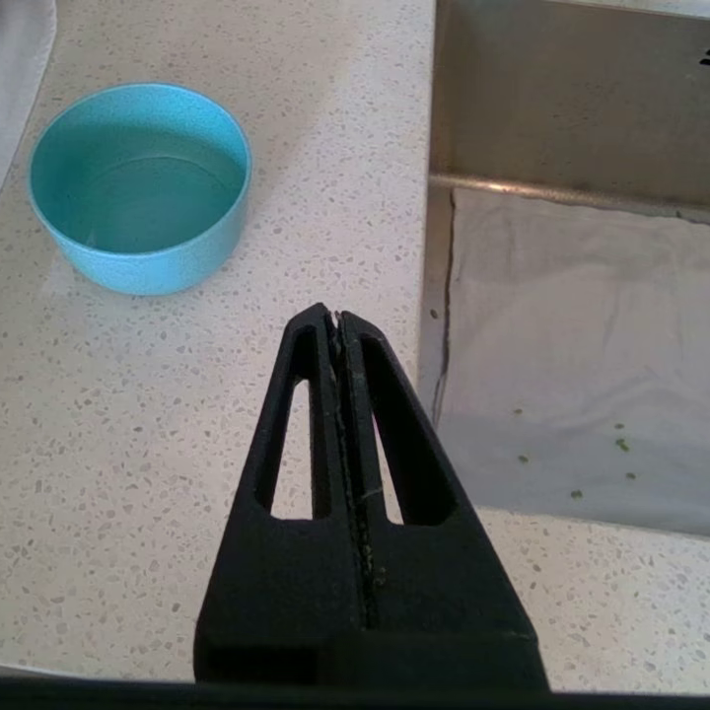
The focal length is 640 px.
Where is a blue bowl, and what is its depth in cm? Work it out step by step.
Position in the image: (139, 187)
Opposite edges: (122, 292), (152, 83)
Size in pixels = √((152 - 122)² + (292 - 83)²) = 211 px
Real size ≈ 10.5 cm
Distance from the camera = focal length · real size / size in pixels = 640 · 10.5 / 211 = 31.8 cm
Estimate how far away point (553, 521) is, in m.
0.31
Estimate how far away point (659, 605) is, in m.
0.29
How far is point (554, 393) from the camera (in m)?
0.53
